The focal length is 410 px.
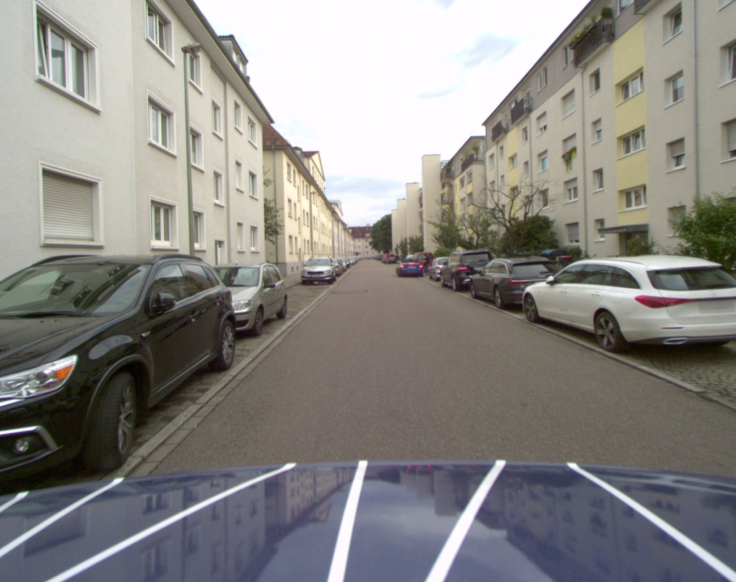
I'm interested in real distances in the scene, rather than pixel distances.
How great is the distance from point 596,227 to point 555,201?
5105mm

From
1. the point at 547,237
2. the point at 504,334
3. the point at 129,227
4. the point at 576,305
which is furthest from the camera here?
the point at 547,237

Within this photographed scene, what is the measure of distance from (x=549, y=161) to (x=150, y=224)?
2615 cm

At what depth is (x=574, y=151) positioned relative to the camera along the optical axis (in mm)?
24397

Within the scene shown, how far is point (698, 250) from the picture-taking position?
38.3 ft

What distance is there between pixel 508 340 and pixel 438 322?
228 centimetres

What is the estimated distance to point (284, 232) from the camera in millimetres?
31877

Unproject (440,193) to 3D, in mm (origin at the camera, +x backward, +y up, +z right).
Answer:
(-59801, 14581, 10748)

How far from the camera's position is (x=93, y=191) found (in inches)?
358

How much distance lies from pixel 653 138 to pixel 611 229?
4.39m

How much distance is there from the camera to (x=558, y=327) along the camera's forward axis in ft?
26.6

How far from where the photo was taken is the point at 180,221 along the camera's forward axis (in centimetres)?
1369

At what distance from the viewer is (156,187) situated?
476 inches

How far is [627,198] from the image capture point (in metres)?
20.5

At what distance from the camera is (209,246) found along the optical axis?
16191mm

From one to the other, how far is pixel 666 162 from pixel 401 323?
15.3 m

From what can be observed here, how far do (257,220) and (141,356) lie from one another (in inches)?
819

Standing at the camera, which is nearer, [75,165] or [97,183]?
[75,165]

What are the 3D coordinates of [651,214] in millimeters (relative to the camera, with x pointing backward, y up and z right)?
(-18448, 3523, 12898)

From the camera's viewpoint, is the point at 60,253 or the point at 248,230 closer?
the point at 60,253

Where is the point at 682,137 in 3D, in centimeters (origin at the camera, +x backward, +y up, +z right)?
(-1623, 626, 1280)

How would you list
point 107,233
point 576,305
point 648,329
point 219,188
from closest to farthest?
point 648,329 < point 576,305 < point 107,233 < point 219,188

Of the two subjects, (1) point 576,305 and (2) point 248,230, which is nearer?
(1) point 576,305
